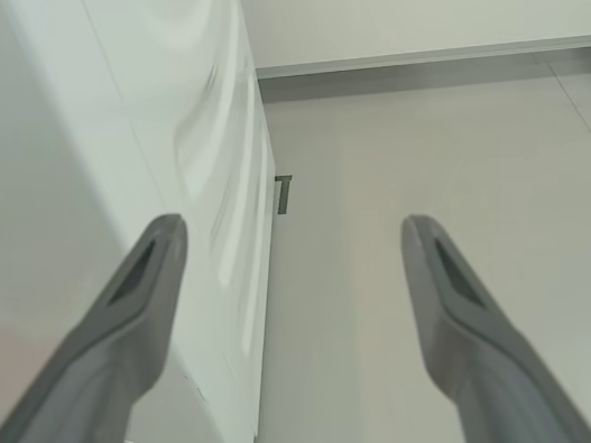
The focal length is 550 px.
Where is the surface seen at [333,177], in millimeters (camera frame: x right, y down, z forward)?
(54, -62, 788)

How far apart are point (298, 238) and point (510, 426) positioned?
638mm

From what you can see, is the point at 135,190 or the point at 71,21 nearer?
the point at 71,21

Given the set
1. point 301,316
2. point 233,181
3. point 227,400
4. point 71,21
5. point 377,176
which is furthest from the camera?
point 377,176

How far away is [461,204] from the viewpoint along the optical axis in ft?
2.362

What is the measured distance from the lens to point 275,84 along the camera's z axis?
3.319 ft

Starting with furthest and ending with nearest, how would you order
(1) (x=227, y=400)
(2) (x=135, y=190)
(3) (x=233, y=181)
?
1. (3) (x=233, y=181)
2. (1) (x=227, y=400)
3. (2) (x=135, y=190)

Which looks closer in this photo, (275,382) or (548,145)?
(275,382)

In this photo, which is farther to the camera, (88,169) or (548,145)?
(548,145)

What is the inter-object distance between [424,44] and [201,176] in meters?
0.595

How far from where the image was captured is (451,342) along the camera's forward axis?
8.4 centimetres

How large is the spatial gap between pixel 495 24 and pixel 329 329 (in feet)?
1.801

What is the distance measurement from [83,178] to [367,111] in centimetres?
72.1

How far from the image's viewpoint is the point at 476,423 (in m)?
0.076

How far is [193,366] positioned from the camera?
346mm

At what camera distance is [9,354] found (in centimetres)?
32.6

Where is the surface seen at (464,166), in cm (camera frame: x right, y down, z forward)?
(23.5, -7.6, 77.3)

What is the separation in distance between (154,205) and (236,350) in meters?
0.206

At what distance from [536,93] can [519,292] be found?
41.2 cm

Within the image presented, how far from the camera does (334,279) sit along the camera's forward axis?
653 mm

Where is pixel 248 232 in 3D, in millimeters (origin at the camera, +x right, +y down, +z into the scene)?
(-47, 12, 559)

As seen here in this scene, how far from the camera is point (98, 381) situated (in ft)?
0.232

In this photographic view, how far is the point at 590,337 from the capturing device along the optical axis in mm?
561
